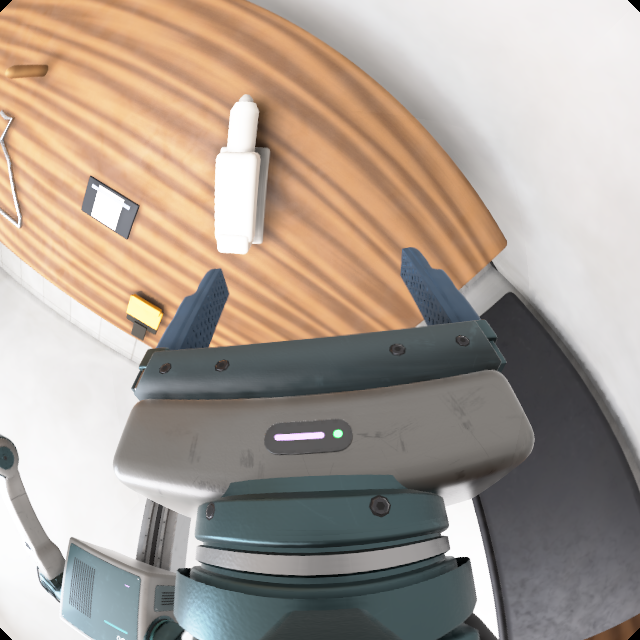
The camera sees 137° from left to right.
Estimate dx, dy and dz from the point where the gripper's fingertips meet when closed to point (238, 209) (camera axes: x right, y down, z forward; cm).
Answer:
(-8.7, -9.4, 11.3)

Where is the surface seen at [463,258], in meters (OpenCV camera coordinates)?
(0.230, -0.098, 0.378)

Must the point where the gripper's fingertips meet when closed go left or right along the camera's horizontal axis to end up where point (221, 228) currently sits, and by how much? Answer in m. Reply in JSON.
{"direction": "left", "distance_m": 0.110}

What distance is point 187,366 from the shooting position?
0.074 meters

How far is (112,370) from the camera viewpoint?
1478 millimetres

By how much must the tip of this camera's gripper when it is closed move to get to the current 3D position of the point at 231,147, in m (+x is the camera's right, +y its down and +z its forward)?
(-0.091, -0.157, 0.077)

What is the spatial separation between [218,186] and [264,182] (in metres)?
0.062

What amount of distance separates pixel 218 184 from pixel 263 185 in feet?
0.203

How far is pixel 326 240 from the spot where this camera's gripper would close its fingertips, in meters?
0.213

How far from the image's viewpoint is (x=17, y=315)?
102.8 cm

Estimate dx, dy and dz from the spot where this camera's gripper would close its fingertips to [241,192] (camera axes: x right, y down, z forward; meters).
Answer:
(-0.081, -0.109, 0.101)

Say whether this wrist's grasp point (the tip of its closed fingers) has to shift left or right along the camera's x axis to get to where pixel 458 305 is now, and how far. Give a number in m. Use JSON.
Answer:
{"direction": "right", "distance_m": 0.064}

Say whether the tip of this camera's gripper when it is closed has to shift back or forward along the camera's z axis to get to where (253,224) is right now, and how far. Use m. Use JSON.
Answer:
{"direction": "forward", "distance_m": 0.132}

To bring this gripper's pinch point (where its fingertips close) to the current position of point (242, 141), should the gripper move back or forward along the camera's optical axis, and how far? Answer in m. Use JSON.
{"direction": "forward", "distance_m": 0.073}

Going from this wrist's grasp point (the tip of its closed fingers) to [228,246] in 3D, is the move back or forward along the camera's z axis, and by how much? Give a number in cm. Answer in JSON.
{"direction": "forward", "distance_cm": 13.7}

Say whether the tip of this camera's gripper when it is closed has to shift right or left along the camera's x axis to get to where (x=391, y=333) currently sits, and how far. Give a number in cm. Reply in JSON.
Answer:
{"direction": "right", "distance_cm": 2.6}

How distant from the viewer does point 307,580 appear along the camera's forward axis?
2.7 cm

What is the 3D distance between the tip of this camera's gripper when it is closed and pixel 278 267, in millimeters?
232

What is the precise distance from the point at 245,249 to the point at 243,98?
17.9cm

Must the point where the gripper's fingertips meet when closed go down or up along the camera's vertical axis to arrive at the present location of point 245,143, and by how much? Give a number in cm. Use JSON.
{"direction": "up", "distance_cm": 15.9}
